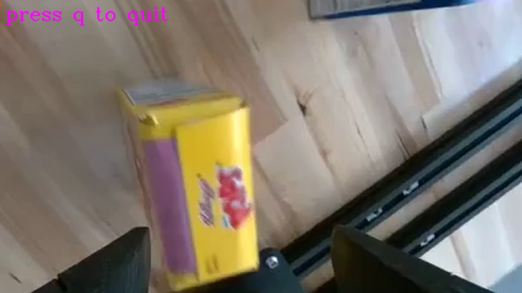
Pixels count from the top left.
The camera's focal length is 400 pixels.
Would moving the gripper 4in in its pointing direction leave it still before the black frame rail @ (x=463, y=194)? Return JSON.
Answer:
{"result": true}
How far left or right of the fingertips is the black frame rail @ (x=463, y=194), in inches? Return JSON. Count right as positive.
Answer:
{"right_in": 8}
